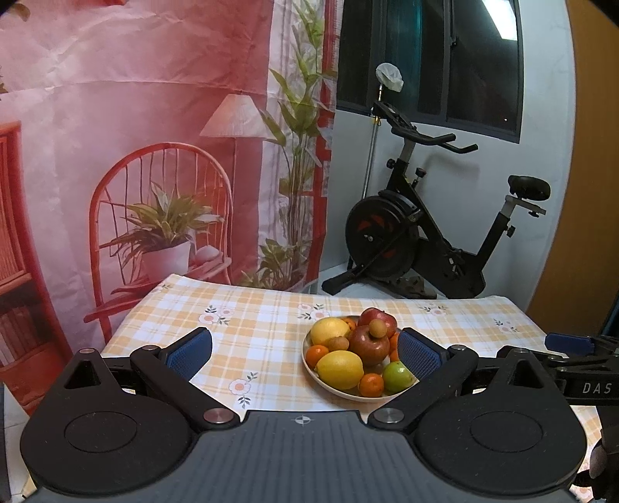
the spot at pixel column 74, row 220 vs the spot at pixel column 330, row 467 farther: the spot at pixel column 74, row 220
which nearer the spot at pixel column 229, row 247 vs the spot at pixel column 382, row 335: the spot at pixel column 382, row 335
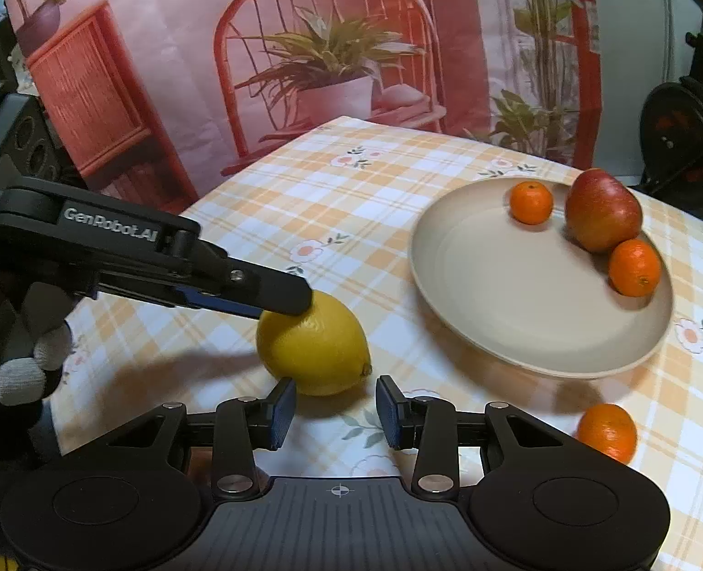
the spot at pixel column 505, row 435 vs the spot at pixel column 385, row 537 farther: the spot at pixel column 505, row 435
which nearer the spot at pixel column 379, row 160 vs the spot at pixel column 105, row 247: the spot at pixel column 105, row 247
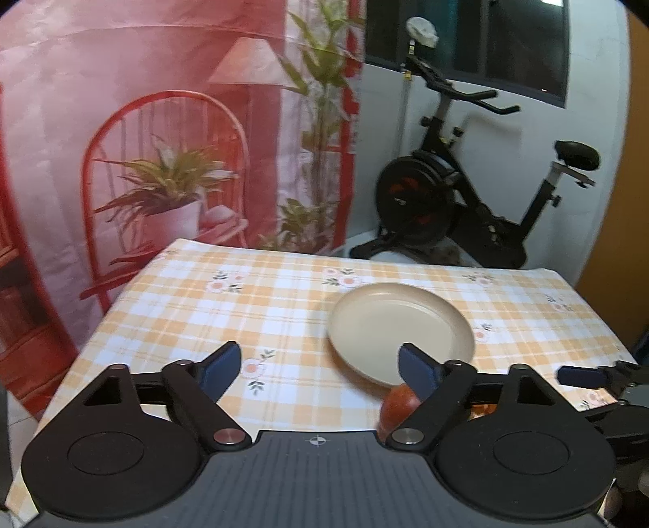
the spot at pixel column 403, row 388 vs the spot at pixel column 243, row 41 farther: the spot at pixel column 243, row 41
which nearer the spot at pixel column 488, row 137 vs the spot at pixel column 313, row 330: the spot at pixel column 313, row 330
